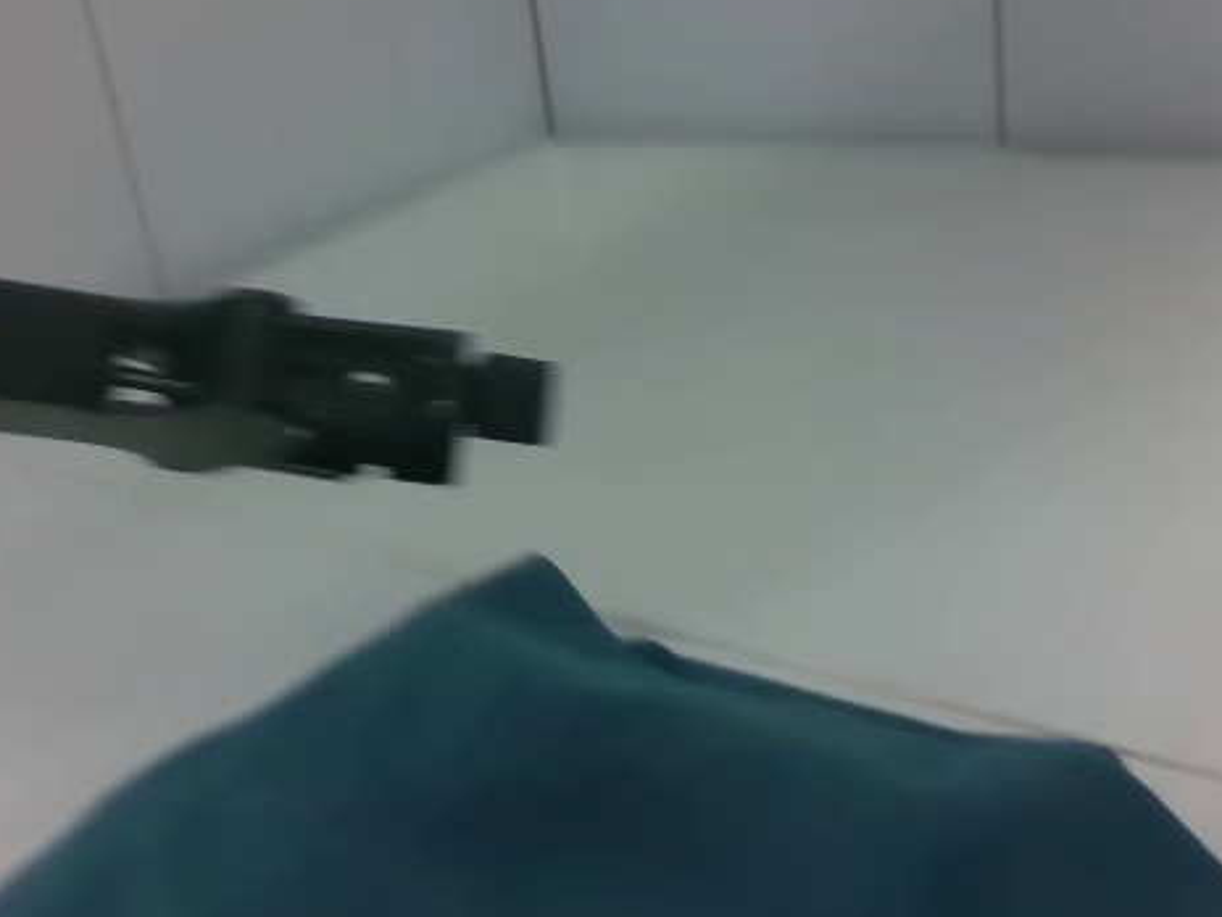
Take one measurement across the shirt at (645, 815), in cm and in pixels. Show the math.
Actual span ≈ 31.6 cm
Edge pixels: (88, 815), (1173, 815)
Apparent span = 1173 − 88 = 1085 px
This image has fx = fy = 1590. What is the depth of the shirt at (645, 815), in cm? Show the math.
Depth = focal length × actual span ÷ apparent span = 1590 × 31.6 ÷ 1085 = 46.3 cm
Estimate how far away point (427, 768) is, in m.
0.499
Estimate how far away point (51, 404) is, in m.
0.372
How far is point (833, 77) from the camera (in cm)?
109.6
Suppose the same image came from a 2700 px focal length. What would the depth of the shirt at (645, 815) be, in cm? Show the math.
Depth = focal length × actual span ÷ apparent span = 2700 × 31.6 ÷ 1085 = 78.6 cm
